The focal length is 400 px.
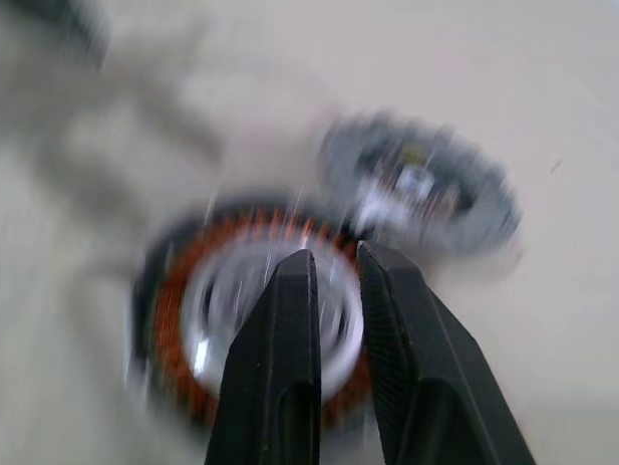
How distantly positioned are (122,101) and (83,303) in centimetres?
12.4

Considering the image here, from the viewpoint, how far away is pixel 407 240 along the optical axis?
156 millimetres

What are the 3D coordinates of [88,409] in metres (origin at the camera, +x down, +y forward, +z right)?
(0.055, 0.120, -0.069)

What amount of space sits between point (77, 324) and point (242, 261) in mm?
63

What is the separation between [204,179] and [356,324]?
0.351ft

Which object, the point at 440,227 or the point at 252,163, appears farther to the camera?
the point at 252,163

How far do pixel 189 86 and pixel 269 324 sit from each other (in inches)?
8.01

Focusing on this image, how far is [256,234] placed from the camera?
5.77 inches

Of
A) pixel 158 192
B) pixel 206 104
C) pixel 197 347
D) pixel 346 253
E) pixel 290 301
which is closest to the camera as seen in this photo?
pixel 290 301

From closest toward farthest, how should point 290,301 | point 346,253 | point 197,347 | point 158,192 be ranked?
1. point 290,301
2. point 197,347
3. point 346,253
4. point 158,192

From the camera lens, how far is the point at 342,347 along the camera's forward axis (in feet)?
0.398

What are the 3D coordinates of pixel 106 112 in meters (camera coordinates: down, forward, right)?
(-0.064, 0.207, -0.108)

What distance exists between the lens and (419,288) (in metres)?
0.073

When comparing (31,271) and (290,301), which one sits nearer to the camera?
(290,301)

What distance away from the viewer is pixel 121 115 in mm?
207

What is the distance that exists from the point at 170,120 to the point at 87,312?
0.115 metres

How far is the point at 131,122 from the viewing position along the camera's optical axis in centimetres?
20.6

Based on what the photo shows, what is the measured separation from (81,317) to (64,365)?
1.7 cm

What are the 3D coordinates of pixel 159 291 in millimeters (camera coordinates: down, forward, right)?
(19, 128, -49)

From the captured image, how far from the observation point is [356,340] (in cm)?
12.3

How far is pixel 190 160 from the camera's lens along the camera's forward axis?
0.196m

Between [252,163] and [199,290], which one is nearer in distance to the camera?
[199,290]

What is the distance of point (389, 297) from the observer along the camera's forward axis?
7.2 cm
